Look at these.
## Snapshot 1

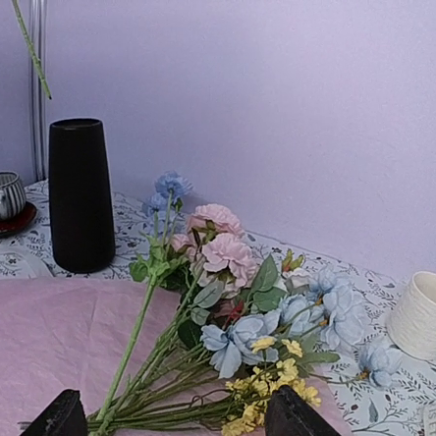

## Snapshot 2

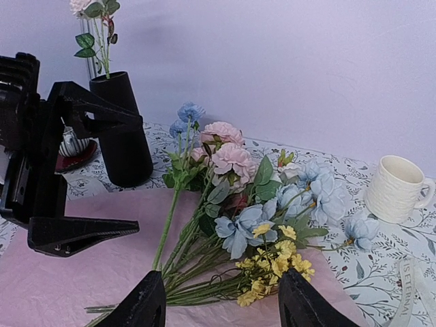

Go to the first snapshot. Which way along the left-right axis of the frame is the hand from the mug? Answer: left
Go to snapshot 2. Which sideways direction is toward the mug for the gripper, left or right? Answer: right
